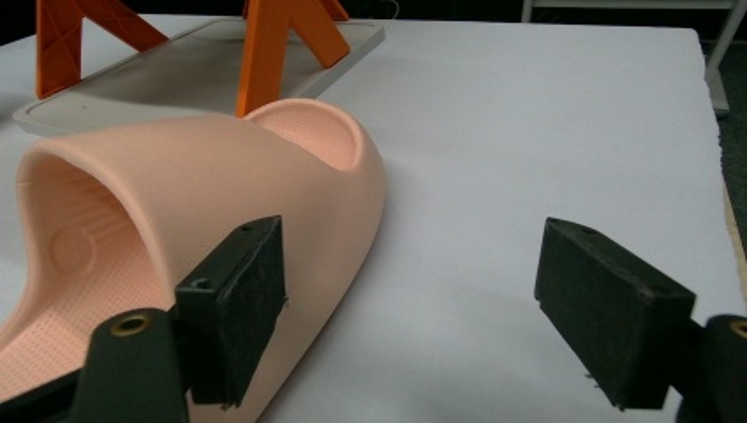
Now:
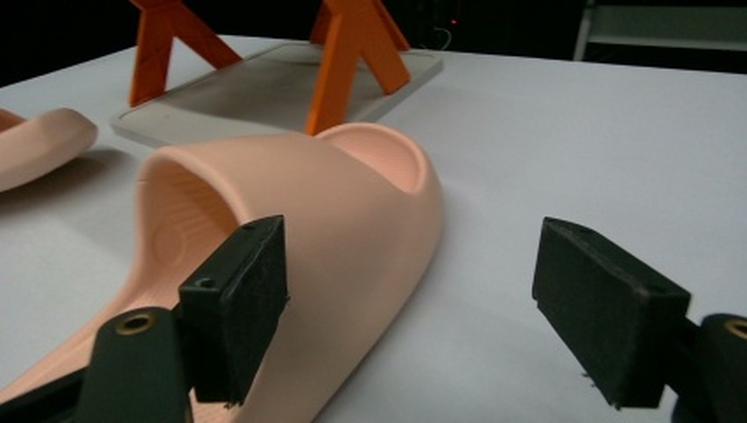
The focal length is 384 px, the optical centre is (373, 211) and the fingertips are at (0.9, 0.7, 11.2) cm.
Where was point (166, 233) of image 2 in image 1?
[68, 239]
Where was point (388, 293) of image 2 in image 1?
[328, 278]
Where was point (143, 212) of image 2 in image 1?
[32, 218]
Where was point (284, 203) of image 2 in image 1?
[191, 193]
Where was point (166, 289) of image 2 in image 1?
[75, 303]
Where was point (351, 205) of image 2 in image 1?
[274, 189]
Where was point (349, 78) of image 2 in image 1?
[280, 53]
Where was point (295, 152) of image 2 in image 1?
[208, 136]
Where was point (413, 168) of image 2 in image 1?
[349, 143]
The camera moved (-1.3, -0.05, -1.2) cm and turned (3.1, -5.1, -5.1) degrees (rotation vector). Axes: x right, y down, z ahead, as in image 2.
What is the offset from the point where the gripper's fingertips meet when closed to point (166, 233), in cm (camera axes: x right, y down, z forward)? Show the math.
Same point in image 1: (68, 239)
Lens distortion: small
With the camera's turn undone = (68, 239) rotated by (-3.1, 5.1, 5.1) degrees = (117, 233)
Disparity in x = 117 − 166 = -49 px
Pixels from centre = 117 − 373 = -256 px
Depth = (focal length × move right − pixels from centre × move ahead) ÷ disparity = (384 × (-1.3) − (-256) × (-1.2)) ÷ (-49) = (-499.2 − 307.2) ÷ (-49) = -806.4 ÷ (-49) = 16.5 cm
Right of the camera = (x − centre x) × depth ÷ focal length = (166 − 373) × 16.5 ÷ 384 = -8.9 cm
Down from the camera = (y − centre y) × depth ÷ focal length = (233 − 211) × 16.5 ÷ 384 = 0.9 cm
From the fingertips = (right, down, depth) − fingertips = (-8.9, 0.9, 16.5) − (0.9, 0.7, 11.2) = (-9.8, 0.2, 5.3) cm
Between the fingers? no
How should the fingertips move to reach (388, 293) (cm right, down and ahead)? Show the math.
Same point in image 1: (328, 278)
Lens distortion: small
With the camera's turn undone = (328, 278) rotated by (-3.1, 5.1, 5.1) degrees = (355, 296)
Disparity in x = 355 − 388 = -33 px
Pixels from centre = 355 − 373 = -18 px
Depth = (focal length × move right − pixels from centre × move ahead) ÷ disparity = (384 × (-1.3) − (-18) × (-1.2)) ÷ (-33) = (-499.2 − 21.6) ÷ (-33) = -520.8 ÷ (-33) = 15.8 cm
Right of the camera = (x − centre x) × depth ÷ focal length = (388 − 373) × 15.8 ÷ 384 = 0.6 cm
Down from the camera = (y − centre y) × depth ÷ focal length = (293 − 211) × 15.8 ÷ 384 = 3.4 cm
From the fingertips = (right, down, depth) − fingertips = (0.6, 3.4, 15.8) − (0.9, 0.7, 11.2) = (-0.3, 2.7, 4.6) cm
Between the fingers? no
